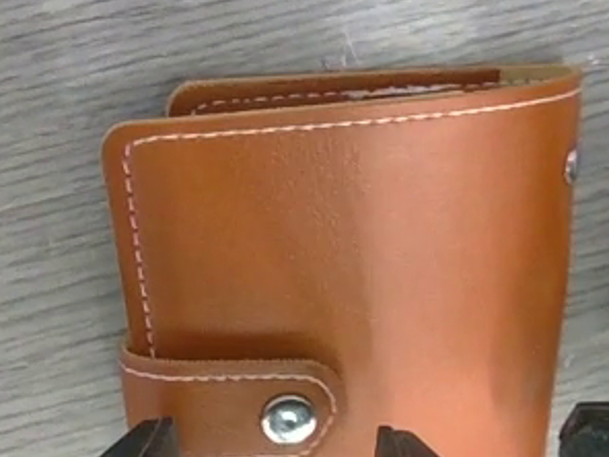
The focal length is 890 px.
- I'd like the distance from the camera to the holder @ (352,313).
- Roughly 14.9cm.
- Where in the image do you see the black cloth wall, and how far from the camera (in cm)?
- I'd need a view that shows the black cloth wall, and this one doesn't.
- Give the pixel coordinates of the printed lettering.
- No printed lettering in view, so I can't say.
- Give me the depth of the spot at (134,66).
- It's 14.8cm away.
